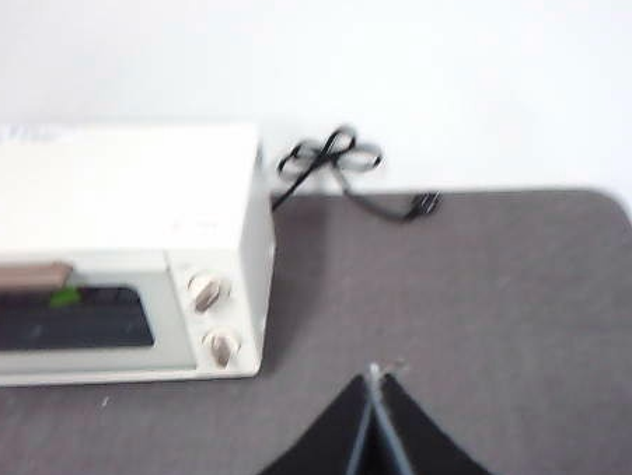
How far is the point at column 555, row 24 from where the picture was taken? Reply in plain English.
The image puts the point at column 555, row 24 at a depth of 79 centimetres.
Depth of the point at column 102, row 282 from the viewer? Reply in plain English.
As far as I can tell, the point at column 102, row 282 is 59 centimetres from the camera.
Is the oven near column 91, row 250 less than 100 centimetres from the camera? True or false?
True.
